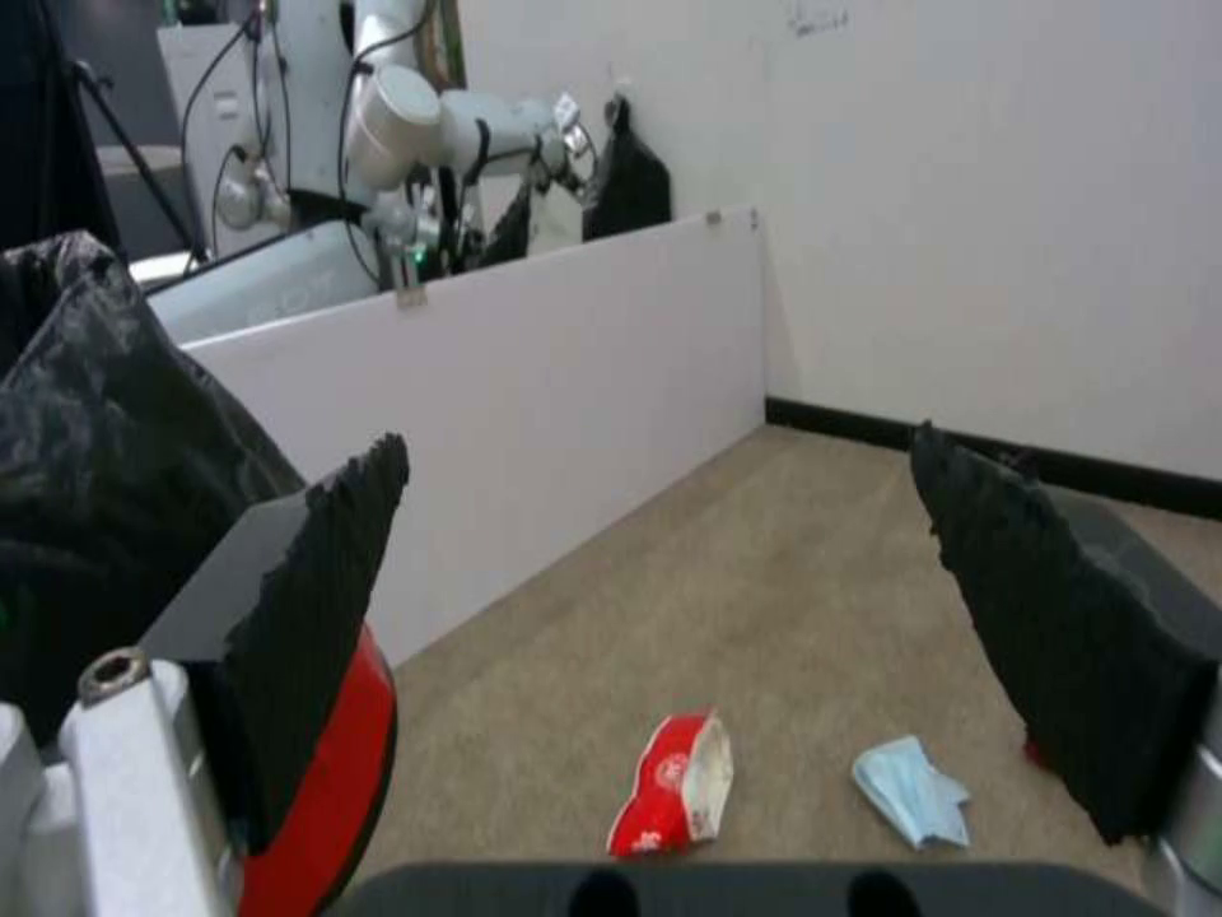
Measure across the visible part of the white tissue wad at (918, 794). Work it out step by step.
Physical size ≈ 7.4 cm
Edges: (891, 822), (941, 773)
Size in pixels = √((941 - 891)² + (822 - 773)²) = 70 px
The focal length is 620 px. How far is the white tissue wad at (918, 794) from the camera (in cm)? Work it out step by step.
Depth = focal length · physical size / size in pixels = 620 · 7.4 / 70 = 65.5 cm
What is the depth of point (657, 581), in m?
1.02
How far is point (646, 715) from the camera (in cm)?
77.9
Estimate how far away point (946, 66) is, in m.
1.11
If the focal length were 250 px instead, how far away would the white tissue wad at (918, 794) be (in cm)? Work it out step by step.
Depth = focal length · physical size / size in pixels = 250 · 7.4 / 70 = 26.4 cm
